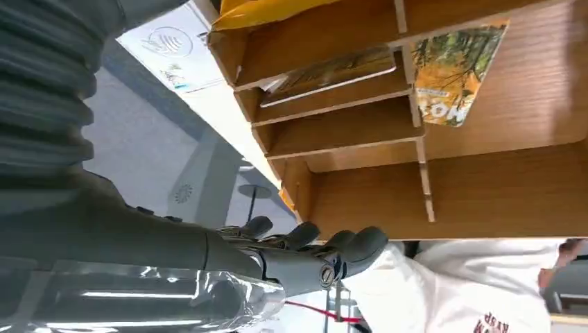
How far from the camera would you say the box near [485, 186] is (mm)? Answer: Roughly 203 mm.
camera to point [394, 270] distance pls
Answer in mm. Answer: Maybe 624 mm.
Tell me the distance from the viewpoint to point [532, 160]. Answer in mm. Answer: It's about 198 mm away.
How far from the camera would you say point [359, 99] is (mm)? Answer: About 159 mm.
